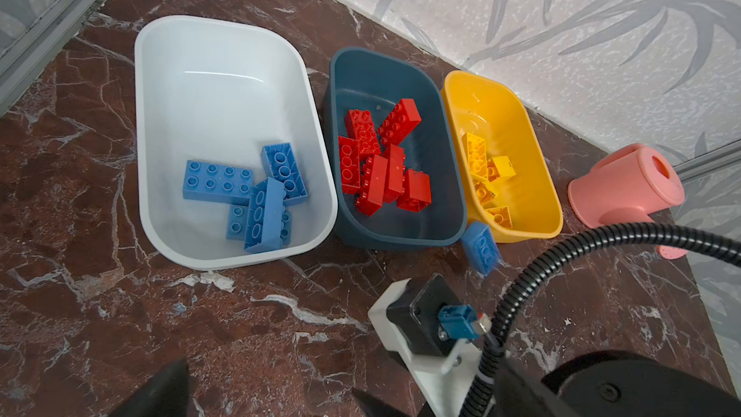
A sideways reach starts at the red bricks seen at (380, 169) and ends at the blue bricks seen at (218, 178). Which image direction is that, right or left?
left
Taking min over x of the image's centre point and the blue bricks seen at (218, 178), which would be picked, the centre or the object?
the object
